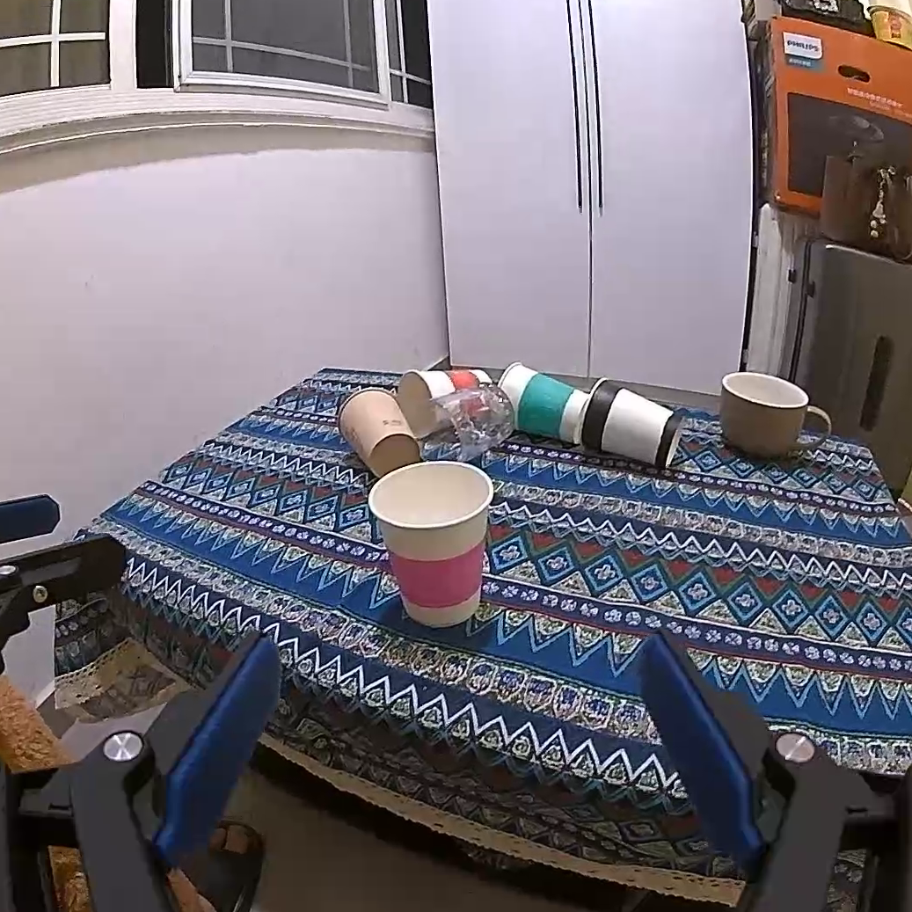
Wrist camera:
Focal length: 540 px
> which direction does the brown mug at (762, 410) need to be dragged to reach the pink-banded paper cup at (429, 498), right or left?
left
> Given a maximum jaw aperture of 130 millimetres, is the pink-banded paper cup narrow enough to be grasped between the jaws? Return a boolean.
True
